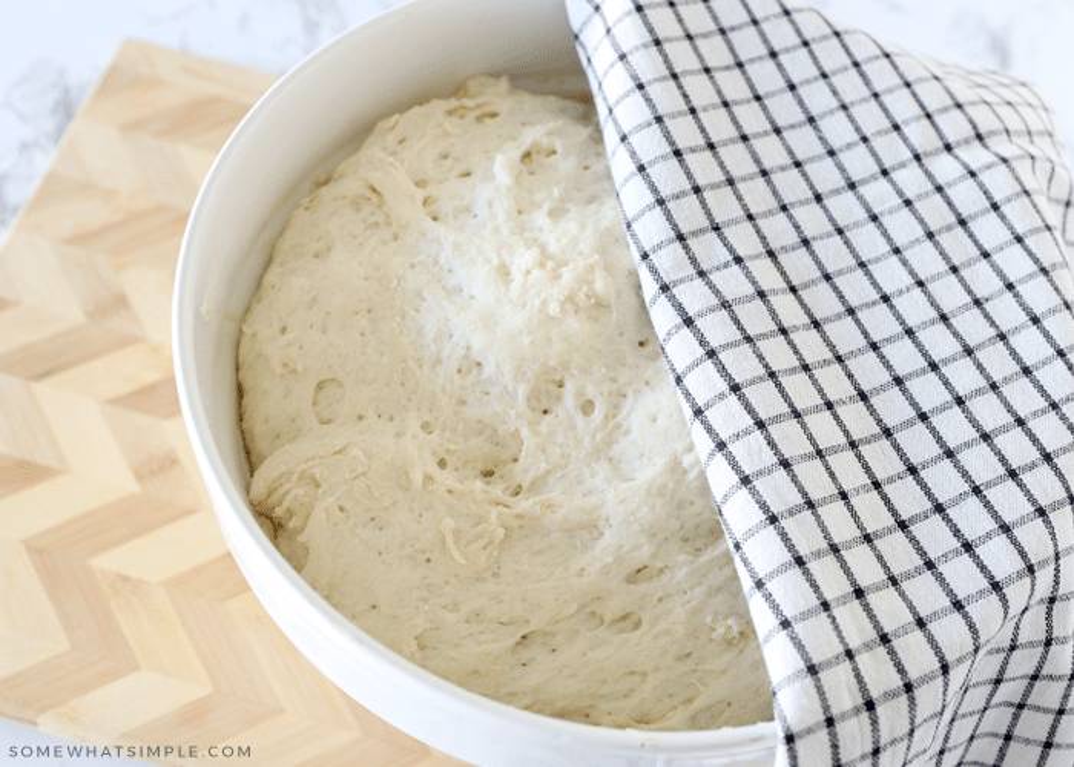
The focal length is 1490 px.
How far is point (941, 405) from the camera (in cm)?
47.6
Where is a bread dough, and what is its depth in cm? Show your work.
Pixel: (493, 424)
Edges: (368, 138), (626, 723)
Apparent span = √((626 − 368)² + (723 − 138)²) = 639 px
Real span ≈ 22.0 cm
Distance from the camera = focal length × real span / apparent span = 1490 × 22.0 / 639 = 51.3 cm
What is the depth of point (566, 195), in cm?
55.9
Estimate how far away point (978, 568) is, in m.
0.449
